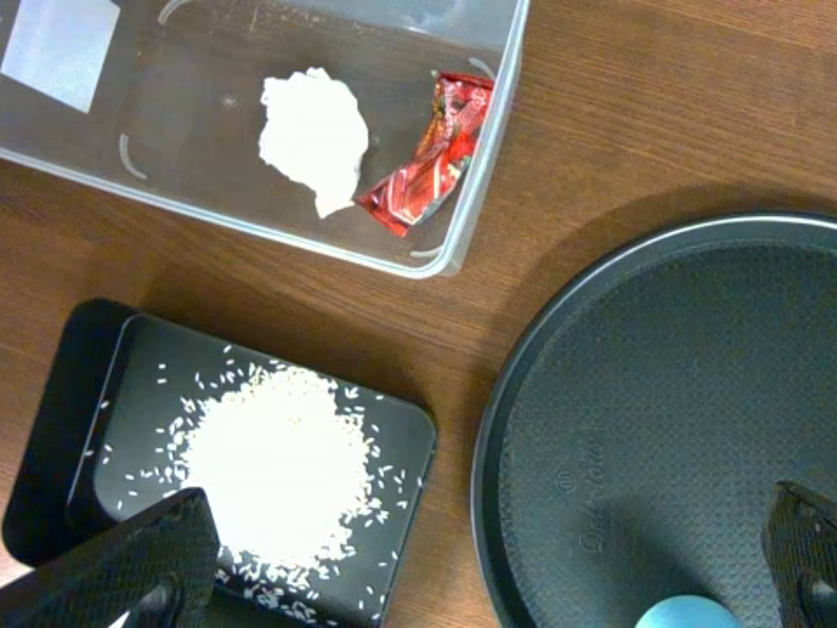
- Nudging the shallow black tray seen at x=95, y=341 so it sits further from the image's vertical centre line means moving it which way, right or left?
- left
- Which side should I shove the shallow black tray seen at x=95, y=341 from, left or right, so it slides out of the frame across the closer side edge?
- right
